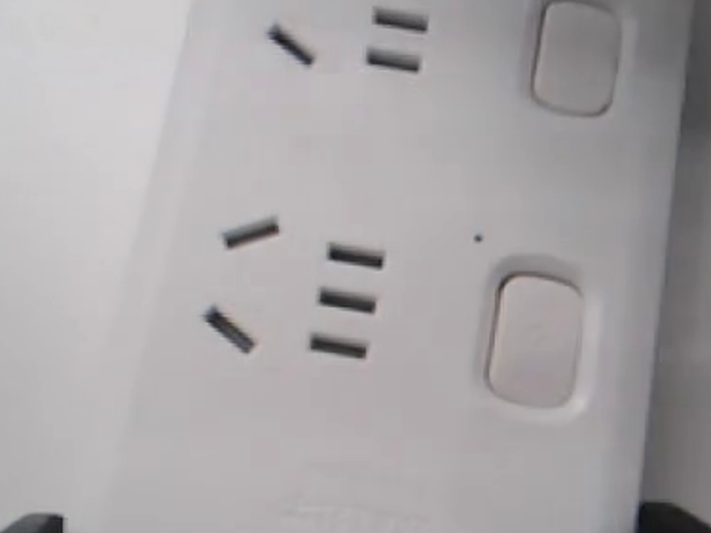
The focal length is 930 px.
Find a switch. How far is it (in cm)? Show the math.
Position in the image: (537, 327)
Edge pixels: (527, 404), (544, 278)
Size in pixels = sqrt((544 - 527)^2 + (404 - 278)^2) = 127 px
Real size ≈ 1.6 cm
Distance from the camera = focal length * real size / size in pixels = 930 * 1.6 / 127 = 11.7 cm
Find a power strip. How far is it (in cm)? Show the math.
Position in the image: (355, 503)
Edge pixels: (123, 292), (650, 353)
Size in pixels = sqrt((650 - 123)^2 + (353 - 292)^2) = 531 px
Real size ≈ 6.5 cm
Distance from the camera = focal length * real size / size in pixels = 930 * 6.5 / 531 = 11.4 cm
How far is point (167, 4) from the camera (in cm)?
16.6
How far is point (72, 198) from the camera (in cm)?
15.7
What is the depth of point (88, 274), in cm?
15.4
